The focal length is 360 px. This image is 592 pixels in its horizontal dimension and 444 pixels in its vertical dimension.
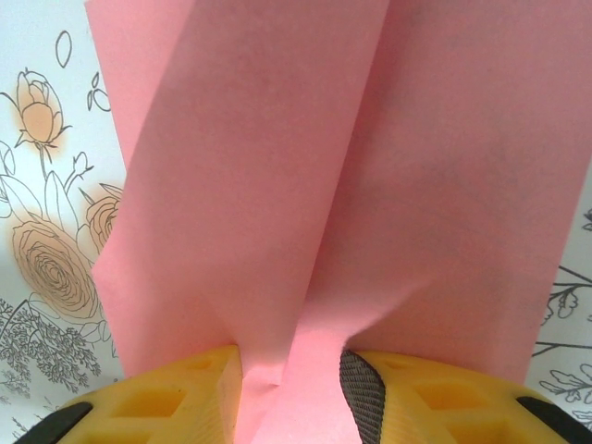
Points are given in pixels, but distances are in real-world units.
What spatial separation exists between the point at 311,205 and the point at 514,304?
4.4 centimetres

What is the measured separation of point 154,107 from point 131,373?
0.290 ft

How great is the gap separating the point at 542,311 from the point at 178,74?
8.4cm

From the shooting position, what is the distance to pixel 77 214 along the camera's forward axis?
0.105 meters

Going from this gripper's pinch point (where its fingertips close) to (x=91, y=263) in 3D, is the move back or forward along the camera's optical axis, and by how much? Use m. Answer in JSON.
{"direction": "forward", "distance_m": 0.020}

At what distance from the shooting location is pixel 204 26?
6.6cm

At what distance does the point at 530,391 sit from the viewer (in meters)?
0.064

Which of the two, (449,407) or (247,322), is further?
(247,322)

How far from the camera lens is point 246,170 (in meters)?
0.073

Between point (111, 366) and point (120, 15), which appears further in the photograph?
point (111, 366)

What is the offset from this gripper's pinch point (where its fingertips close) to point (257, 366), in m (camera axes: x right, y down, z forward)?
(-0.012, 0.003, 0.003)

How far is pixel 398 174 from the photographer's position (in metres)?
0.067

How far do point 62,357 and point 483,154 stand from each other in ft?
0.552

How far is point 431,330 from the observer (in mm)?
78

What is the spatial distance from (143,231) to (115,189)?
17 millimetres

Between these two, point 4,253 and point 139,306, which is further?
point 4,253

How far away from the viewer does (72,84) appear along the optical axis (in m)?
0.086

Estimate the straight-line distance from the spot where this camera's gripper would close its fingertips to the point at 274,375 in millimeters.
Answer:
11

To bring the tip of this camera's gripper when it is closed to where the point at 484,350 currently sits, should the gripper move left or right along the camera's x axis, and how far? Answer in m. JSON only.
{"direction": "right", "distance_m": 0.038}

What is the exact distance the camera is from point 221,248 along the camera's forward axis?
0.083m

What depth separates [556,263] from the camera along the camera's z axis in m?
0.063

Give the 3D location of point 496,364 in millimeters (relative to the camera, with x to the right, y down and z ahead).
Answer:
(42, 30, 76)

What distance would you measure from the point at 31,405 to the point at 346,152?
0.691 ft

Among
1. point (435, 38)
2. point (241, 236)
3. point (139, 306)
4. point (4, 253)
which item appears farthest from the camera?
point (4, 253)

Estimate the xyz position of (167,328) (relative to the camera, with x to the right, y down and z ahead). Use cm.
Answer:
(-3.6, 3.0, 10.0)

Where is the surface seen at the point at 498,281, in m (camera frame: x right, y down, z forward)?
(0.038, 0.011, 0.068)

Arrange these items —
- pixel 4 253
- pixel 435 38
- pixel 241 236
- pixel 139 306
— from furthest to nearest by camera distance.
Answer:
pixel 4 253 > pixel 139 306 > pixel 241 236 > pixel 435 38
